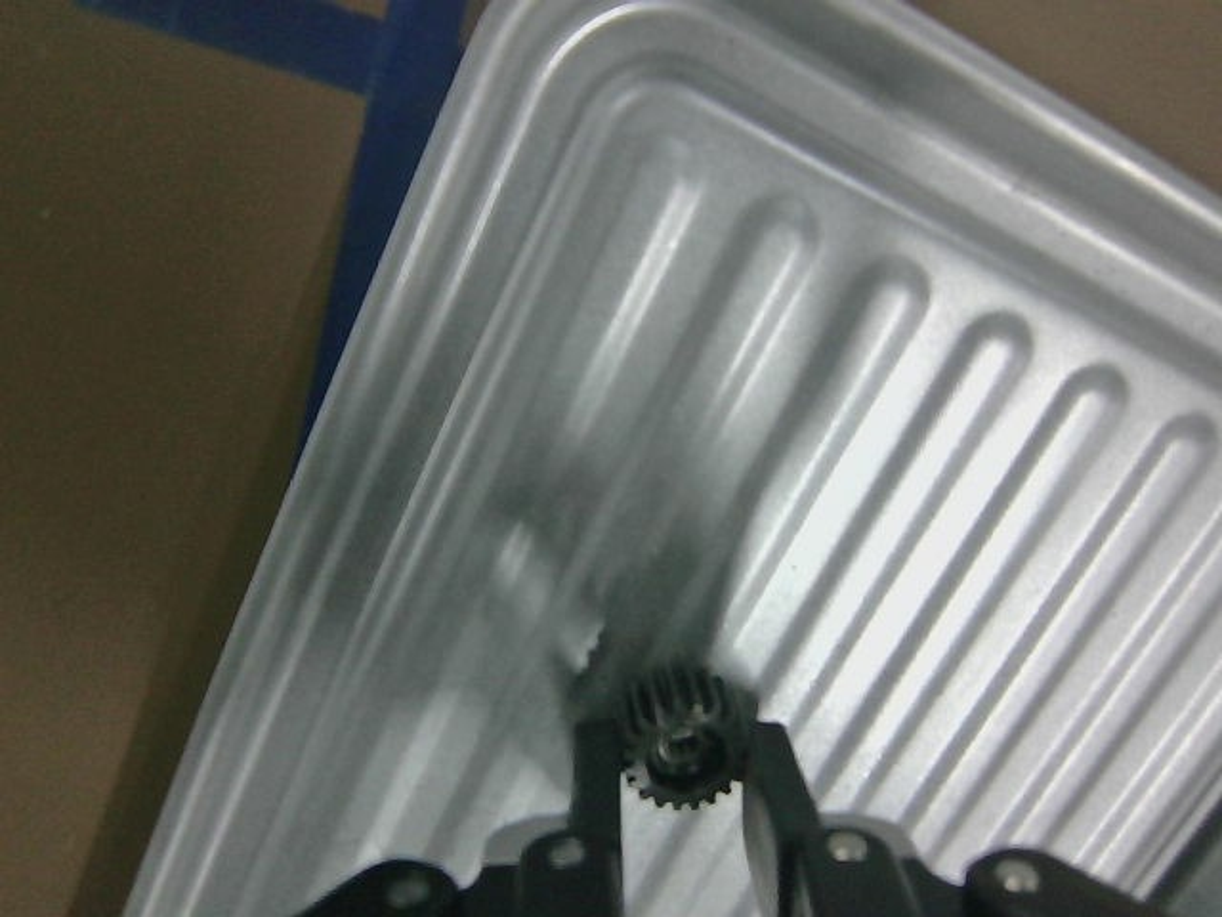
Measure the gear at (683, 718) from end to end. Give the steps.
Physical size ≈ 2.3 cm
Edges: (683, 663), (683, 805)
Size in pixels = 805 − 663 = 142 px
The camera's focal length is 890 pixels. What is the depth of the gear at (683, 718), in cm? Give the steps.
Depth = focal length × physical size / size in pixels = 890 × 2.3 / 142 = 14.4 cm
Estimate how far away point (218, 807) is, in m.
0.15
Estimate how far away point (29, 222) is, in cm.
12.1
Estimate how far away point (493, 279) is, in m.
0.13
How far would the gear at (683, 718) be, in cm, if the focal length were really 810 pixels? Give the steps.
Depth = focal length × physical size / size in pixels = 810 × 2.3 / 142 = 13.1 cm
